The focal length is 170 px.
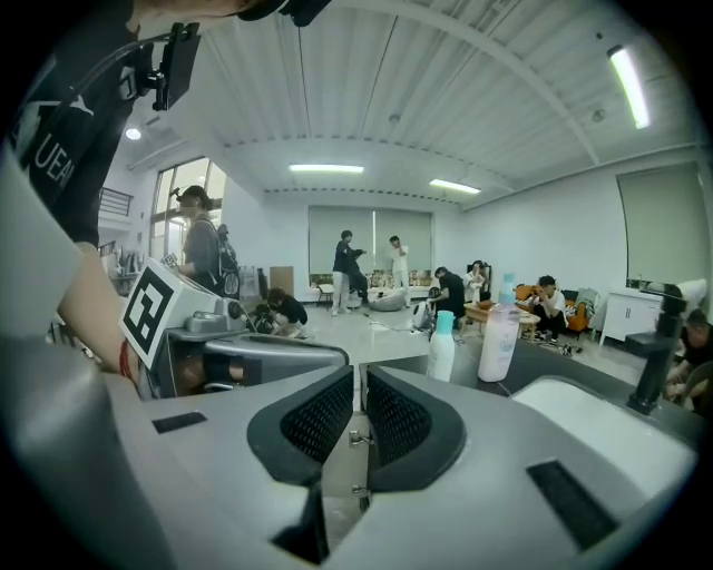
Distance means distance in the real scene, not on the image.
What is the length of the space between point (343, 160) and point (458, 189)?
281.8 centimetres

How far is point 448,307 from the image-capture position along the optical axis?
227.0 centimetres

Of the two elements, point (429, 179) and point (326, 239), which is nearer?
point (429, 179)

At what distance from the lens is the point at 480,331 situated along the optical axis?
2.180 m

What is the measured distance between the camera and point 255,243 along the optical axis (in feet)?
11.881

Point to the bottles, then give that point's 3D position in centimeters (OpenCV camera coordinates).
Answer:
[497, 331], at (22.8, 7.5, 22.3)

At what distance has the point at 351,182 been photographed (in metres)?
3.419

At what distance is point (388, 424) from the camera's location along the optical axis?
0.242ft

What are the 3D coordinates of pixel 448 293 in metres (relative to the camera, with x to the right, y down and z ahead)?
(1.300, 0.116, 2.235)

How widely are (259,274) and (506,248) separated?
228.07 inches

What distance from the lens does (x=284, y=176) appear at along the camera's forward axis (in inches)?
116.83

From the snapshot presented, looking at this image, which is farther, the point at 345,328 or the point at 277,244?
the point at 277,244

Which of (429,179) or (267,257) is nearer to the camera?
(429,179)

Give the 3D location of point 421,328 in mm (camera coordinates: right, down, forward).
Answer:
(990, 676, 2459)

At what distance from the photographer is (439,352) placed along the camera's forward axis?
0.726 ft

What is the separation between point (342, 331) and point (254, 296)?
2.379 m

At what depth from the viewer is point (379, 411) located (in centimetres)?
8.3

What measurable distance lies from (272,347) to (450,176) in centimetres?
405.6
